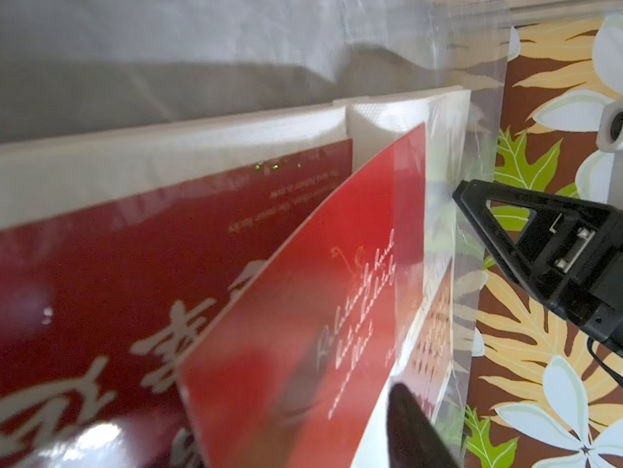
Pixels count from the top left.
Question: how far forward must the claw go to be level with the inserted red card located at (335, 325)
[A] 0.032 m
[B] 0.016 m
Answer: B

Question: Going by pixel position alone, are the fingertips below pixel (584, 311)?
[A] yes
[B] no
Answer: A

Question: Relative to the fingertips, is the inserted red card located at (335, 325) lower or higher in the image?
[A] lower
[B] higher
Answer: B

